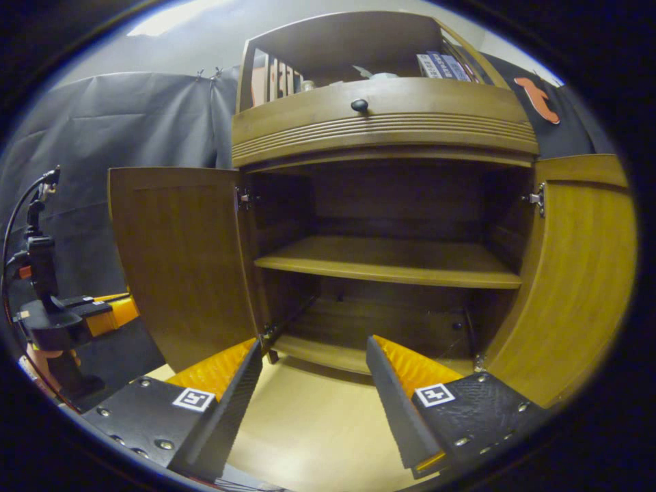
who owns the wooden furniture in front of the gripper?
Can't tell who owns it from a photo.
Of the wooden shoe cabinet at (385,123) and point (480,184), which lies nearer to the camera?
The wooden shoe cabinet at (385,123).
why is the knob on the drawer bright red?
It's not red, it's black.
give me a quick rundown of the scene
A wooden cabinet stands on a light surface with both lower doors swung open, showing an empty shelf inside, and there are some books in the open section on top. The gripper's two jaws, with orange parts and black-and-white markers, reach in from the bottom, and another robot arm is at the left. Dark curtains hang behind it all.
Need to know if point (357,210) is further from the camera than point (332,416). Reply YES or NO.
YES.
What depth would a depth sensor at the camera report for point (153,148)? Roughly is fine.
177 millimeters.
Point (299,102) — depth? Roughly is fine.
92 millimeters.
